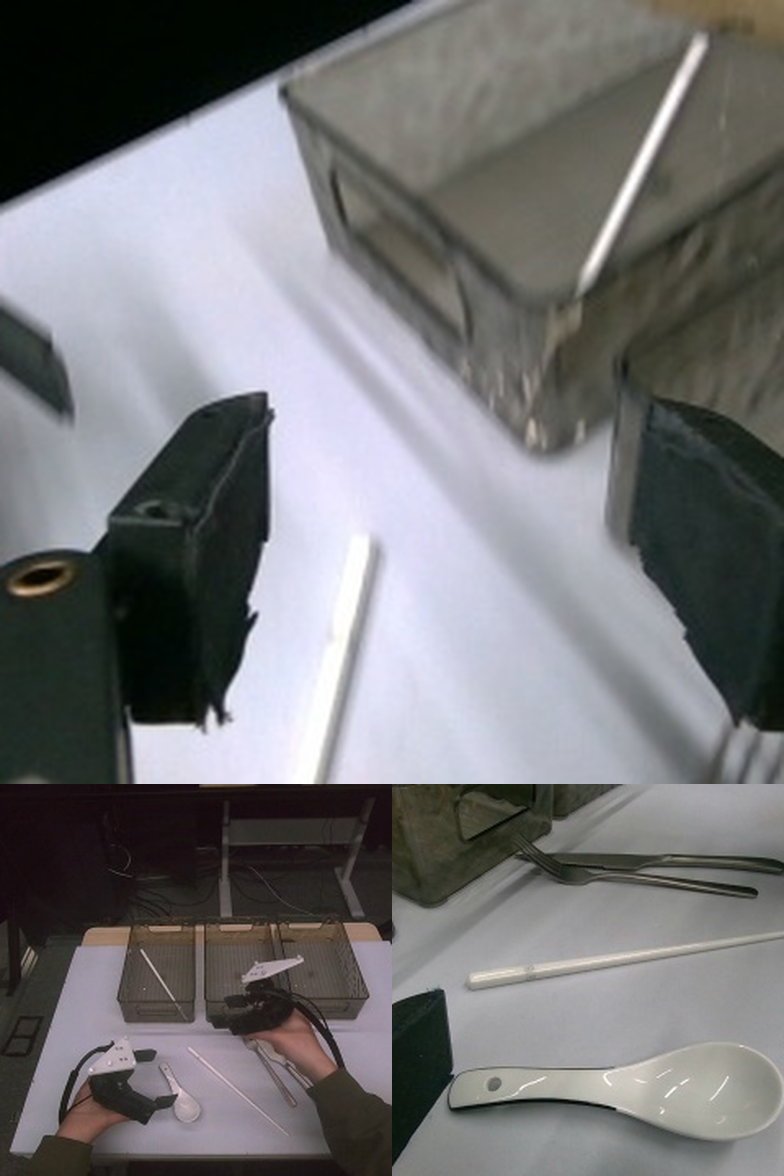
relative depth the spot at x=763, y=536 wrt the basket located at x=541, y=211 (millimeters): -240
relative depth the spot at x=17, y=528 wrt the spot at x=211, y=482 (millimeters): 185
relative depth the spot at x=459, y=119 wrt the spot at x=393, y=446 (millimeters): 69
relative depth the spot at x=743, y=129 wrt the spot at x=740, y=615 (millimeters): 245
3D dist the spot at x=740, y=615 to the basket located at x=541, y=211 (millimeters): 259
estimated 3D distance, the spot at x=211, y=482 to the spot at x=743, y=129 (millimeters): 328
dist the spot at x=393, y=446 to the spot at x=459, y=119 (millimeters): 160
